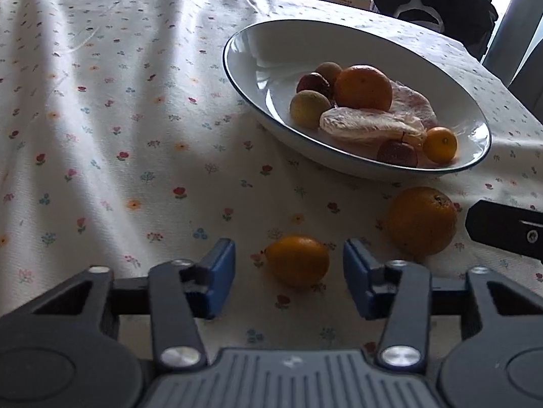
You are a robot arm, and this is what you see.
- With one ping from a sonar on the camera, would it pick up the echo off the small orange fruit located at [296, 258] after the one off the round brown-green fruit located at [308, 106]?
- No.
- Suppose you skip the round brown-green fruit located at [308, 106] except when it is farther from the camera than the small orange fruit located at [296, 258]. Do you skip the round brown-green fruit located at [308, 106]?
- No.
